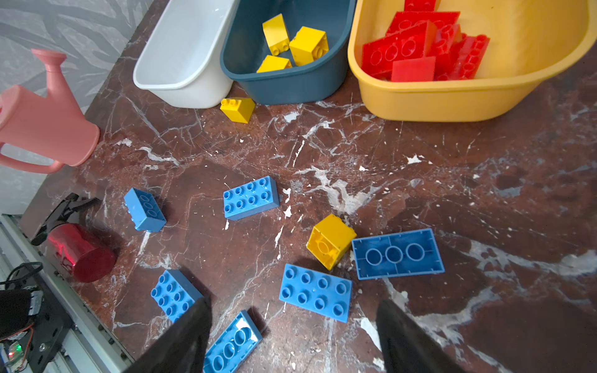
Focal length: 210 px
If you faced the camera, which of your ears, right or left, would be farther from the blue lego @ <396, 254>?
Right
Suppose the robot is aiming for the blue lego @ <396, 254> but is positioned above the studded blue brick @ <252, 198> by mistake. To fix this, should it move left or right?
Right
